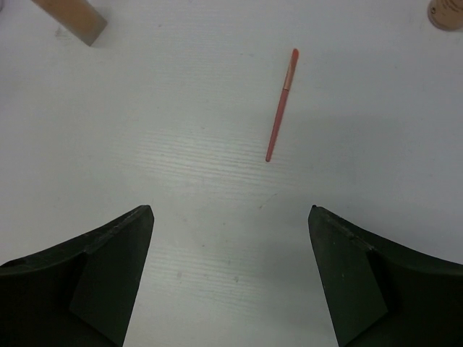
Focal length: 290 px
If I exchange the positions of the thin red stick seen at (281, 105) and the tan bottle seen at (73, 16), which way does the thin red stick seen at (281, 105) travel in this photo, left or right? Left.
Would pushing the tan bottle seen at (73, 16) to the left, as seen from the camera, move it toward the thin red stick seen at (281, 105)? No.
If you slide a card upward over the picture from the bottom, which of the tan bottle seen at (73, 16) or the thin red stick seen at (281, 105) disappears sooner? The thin red stick.
